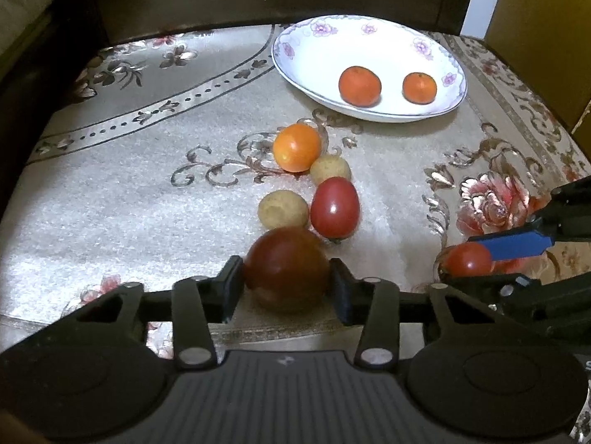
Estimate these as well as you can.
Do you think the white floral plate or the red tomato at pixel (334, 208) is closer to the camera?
red tomato

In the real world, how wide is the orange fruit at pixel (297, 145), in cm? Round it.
3

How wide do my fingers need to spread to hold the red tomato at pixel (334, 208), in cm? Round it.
3

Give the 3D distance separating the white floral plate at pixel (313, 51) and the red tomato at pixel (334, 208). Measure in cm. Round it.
20

